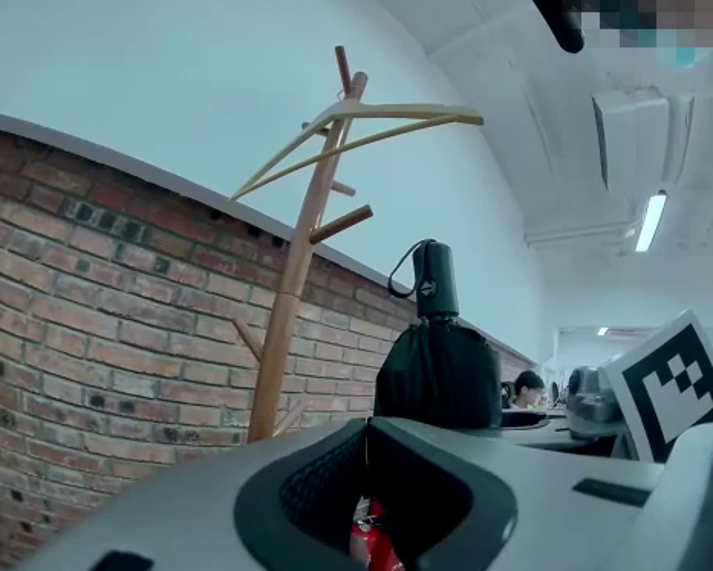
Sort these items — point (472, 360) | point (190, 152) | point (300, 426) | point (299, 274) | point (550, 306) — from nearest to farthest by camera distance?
1. point (472, 360)
2. point (299, 274)
3. point (190, 152)
4. point (300, 426)
5. point (550, 306)

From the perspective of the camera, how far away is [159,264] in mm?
467

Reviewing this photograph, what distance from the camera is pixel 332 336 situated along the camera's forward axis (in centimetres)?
76.7

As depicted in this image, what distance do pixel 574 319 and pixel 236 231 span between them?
5.291 metres

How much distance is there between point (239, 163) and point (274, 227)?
176 millimetres

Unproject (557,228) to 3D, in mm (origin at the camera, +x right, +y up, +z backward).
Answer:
(2516, 779, -2354)

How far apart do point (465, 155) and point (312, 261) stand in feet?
4.367

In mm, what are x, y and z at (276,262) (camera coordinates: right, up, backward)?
(-237, 70, -666)

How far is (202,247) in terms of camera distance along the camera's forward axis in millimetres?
538

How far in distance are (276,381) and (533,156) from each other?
2.792 meters

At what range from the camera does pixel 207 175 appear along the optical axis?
0.428 m

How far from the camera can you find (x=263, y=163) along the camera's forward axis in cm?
51.4

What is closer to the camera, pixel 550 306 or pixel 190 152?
pixel 190 152

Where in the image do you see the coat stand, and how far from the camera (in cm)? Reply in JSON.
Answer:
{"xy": [303, 261], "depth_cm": 30.3}

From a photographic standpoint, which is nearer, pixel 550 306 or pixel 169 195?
pixel 169 195

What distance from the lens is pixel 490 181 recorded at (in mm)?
1668

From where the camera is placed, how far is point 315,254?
754mm

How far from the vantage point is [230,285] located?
57.5 cm
